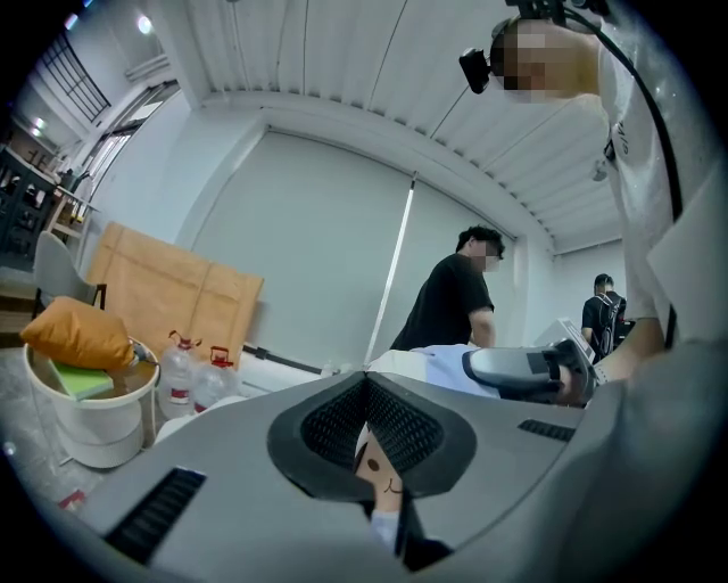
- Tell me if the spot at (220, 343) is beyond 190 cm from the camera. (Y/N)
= N.
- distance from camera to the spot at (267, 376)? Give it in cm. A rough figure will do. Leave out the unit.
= 107
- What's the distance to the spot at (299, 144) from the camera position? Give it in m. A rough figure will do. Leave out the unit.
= 1.59
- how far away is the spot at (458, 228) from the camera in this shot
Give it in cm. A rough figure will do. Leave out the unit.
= 190
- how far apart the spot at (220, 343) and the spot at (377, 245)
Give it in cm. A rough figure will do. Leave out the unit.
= 153
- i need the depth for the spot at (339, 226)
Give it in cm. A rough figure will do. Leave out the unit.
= 156
